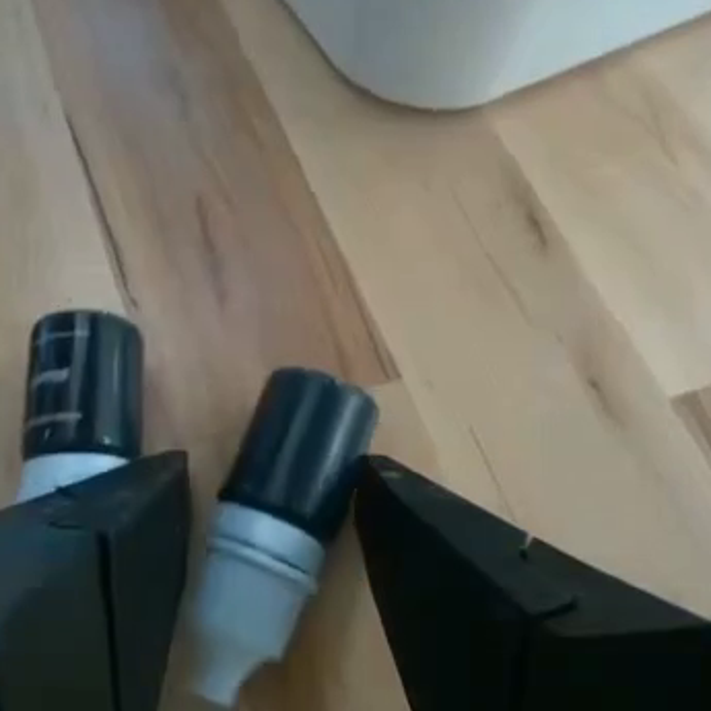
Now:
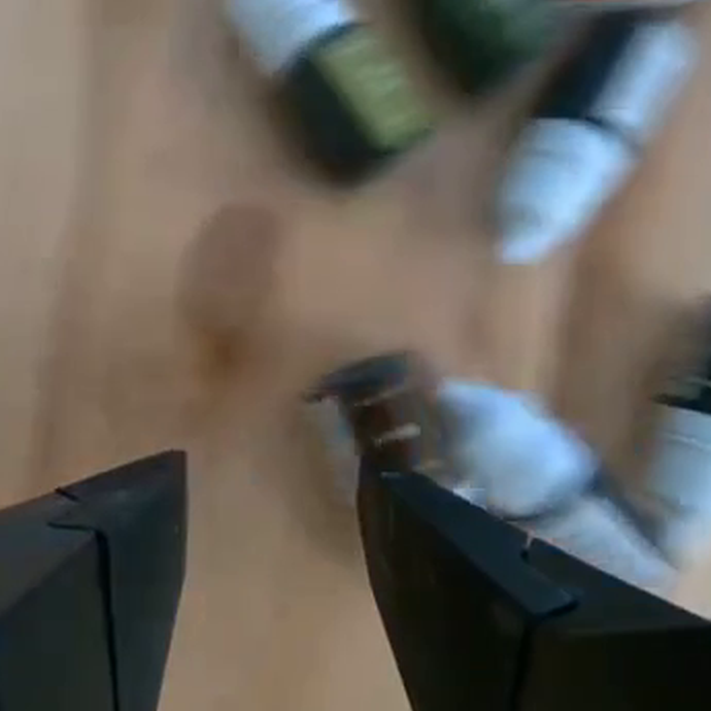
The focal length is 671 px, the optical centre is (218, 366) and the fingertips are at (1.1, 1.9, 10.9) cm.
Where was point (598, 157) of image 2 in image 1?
out of view
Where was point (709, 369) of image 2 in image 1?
[33, 408]
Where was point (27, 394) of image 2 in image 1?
out of view
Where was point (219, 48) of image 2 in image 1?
out of view
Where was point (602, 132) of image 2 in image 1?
out of view
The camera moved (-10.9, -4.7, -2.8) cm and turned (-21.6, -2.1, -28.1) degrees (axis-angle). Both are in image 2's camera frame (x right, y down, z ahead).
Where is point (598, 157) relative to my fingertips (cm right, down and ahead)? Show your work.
Same point in image 1: out of view, so can't triangulate
Depth by eye ≈ 12.2 cm
Right of the camera = (x - centre x) · depth / focal length = (598 - 218) · 12.2 / 671 = 6.9 cm
Down from the camera = (y - centre y) · depth / focal length = (157 - 366) · 12.2 / 671 = -3.8 cm
Offset = (right, down, depth) - fingertips = (6.9, -3.8, 12.2) - (1.1, 1.9, 10.9) = (5.8, -5.7, 1.3) cm
Between the fingers? no
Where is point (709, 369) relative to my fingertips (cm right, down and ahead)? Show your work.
Same point in image 1: (33, 408)
Lens distortion: small
Without the rotation = (33, 408) rotated by (21.6, 2.1, 28.1) degrees = (112, 64)
Parallax in x = 112 - 709 = -597 px
Pixels from centre = 112 - 218 = -106 px
Depth = (focal length · move right - pixels from centre · move ahead) / parallax = (671 · (-10.9) - (-106) · (-2.8)) / (-597) = (-7313.9 - 296.8) / (-597) = -7610.7 / (-597) = 12.7 cm
Right of the camera = (x - centre x) · depth / focal length = (709 - 218) · 12.7 / 671 = 9.3 cm
Down from the camera = (y - centre y) · depth / focal length = (369 - 366) · 12.7 / 671 = 0.1 cm
Offset = (right, down, depth) - fingertips = (9.3, 0.1, 12.7) - (1.1, 1.9, 10.9) = (8.2, -1.8, 1.8) cm
Between the fingers? no
